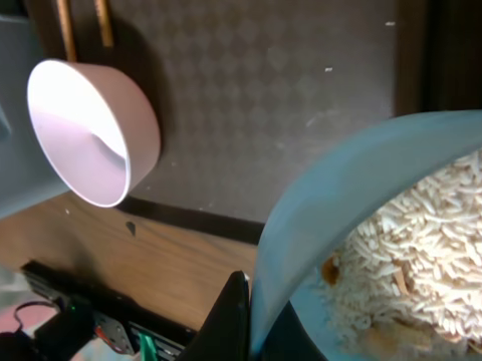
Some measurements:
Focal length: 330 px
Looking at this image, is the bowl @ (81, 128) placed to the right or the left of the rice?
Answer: left
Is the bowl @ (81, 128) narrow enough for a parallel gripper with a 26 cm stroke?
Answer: yes
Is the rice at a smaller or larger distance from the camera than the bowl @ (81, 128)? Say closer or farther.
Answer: closer
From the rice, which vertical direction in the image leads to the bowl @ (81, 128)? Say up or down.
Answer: up
